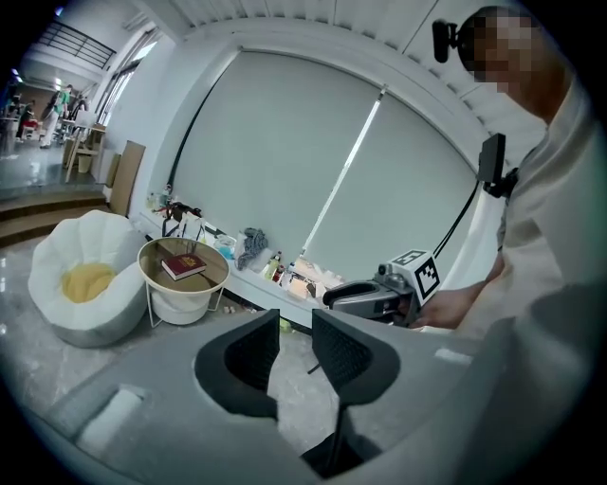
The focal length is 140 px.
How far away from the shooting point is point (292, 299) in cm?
119.3

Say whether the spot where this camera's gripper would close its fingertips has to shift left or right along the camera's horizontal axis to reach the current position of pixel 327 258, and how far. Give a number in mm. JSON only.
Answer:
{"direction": "right", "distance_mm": 225}

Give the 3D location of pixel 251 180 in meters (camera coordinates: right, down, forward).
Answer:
(-0.453, -0.537, 1.193)

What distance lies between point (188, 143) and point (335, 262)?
81.31 inches

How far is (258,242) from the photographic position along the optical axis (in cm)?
112.0

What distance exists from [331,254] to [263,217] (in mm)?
701

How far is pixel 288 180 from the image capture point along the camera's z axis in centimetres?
117.1

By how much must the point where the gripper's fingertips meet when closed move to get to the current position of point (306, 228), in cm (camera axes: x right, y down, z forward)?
(3.2, -15.1, 113.2)

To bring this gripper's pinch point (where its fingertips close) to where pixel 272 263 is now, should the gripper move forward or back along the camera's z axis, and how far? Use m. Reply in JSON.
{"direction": "forward", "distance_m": 1.084}

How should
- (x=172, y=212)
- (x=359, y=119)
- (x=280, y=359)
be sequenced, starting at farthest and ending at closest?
(x=172, y=212), (x=359, y=119), (x=280, y=359)

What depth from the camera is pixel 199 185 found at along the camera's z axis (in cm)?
125.0

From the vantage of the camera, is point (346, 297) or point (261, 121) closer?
point (346, 297)

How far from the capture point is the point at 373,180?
3.712ft

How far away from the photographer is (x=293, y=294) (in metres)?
1.160

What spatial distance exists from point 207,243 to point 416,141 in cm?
227.2

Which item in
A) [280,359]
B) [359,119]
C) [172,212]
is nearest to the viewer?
[280,359]

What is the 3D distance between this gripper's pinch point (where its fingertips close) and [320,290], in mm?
1233

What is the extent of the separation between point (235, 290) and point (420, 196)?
197.6 cm

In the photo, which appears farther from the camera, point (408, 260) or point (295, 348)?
point (295, 348)

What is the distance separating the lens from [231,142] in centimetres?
114.0

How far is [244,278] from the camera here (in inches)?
46.00

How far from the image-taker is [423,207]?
45.19 inches

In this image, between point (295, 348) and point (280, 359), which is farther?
point (295, 348)

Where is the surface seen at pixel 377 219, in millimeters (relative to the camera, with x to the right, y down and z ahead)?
(674, -187, 1195)

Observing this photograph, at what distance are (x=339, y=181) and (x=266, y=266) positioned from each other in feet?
3.185

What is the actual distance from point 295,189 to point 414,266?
1.132 meters

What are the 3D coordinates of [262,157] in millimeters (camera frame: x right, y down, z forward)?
(-356, -736, 1147)
